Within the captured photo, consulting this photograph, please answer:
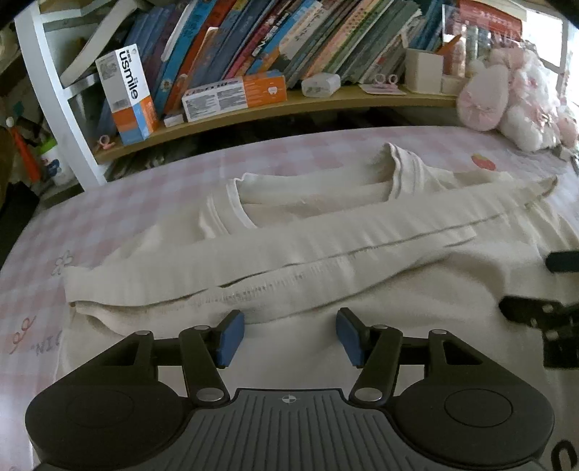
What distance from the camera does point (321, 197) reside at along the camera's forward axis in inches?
9.19

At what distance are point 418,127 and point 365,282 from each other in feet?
1.011

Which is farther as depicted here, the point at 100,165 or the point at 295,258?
the point at 100,165

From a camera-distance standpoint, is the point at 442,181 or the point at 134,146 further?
the point at 134,146

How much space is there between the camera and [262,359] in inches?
6.16

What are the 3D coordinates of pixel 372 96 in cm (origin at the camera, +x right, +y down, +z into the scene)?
(12.1, -22.7, 34.1)

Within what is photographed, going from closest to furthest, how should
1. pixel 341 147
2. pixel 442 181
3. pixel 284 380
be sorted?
pixel 284 380 < pixel 442 181 < pixel 341 147

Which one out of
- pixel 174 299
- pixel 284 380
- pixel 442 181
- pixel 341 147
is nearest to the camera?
pixel 284 380

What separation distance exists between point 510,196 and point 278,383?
0.886 ft

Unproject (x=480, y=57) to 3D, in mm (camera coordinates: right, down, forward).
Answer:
(332, -337, 292)

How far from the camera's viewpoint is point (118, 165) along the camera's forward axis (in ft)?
1.254

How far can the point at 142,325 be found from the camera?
0.508 feet

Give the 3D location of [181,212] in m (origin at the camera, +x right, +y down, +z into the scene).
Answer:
(-0.108, -0.038, 0.251)

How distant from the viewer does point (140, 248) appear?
222mm

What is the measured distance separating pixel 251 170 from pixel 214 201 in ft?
0.279

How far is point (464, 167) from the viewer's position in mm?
271

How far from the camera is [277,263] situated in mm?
173

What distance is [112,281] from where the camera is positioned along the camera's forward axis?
0.173 metres

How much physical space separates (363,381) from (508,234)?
0.210m

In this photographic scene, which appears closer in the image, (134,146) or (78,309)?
(78,309)

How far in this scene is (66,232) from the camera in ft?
0.913

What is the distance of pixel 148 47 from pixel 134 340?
425mm

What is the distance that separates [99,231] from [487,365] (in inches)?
14.20
